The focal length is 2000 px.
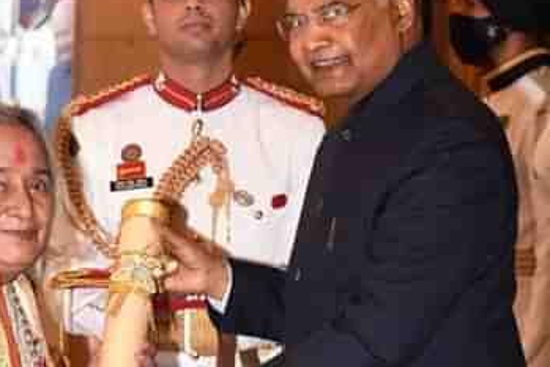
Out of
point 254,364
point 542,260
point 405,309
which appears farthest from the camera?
point 542,260

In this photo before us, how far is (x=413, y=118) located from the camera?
3.66 m

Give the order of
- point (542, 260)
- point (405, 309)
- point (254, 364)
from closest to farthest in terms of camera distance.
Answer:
point (405, 309) → point (254, 364) → point (542, 260)

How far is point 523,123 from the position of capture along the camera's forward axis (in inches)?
285

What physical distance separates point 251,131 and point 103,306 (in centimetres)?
57

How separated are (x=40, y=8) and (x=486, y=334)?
490cm

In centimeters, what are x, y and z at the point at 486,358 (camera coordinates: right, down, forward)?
(38, 31, 361)

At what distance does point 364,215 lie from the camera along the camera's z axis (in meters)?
3.63

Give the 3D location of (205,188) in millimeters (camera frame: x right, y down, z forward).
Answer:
(-164, 11, 4729)

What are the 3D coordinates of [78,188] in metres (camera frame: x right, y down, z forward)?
(-0.47, 0.01, 4.77)

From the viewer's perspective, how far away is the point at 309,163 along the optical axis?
4732 millimetres

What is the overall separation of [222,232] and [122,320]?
3.59ft

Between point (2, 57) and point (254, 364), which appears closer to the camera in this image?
point (254, 364)

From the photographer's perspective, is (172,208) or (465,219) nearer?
(465,219)

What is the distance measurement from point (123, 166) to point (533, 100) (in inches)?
110

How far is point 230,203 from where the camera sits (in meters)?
4.69

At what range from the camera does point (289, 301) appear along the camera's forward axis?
3.83 m

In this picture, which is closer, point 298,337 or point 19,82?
point 298,337

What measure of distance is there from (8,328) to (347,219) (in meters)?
0.65

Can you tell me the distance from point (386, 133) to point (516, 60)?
3.74 metres

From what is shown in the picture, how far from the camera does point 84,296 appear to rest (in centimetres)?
457

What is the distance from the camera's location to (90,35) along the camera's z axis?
24.7 feet

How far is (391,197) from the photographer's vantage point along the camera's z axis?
361cm
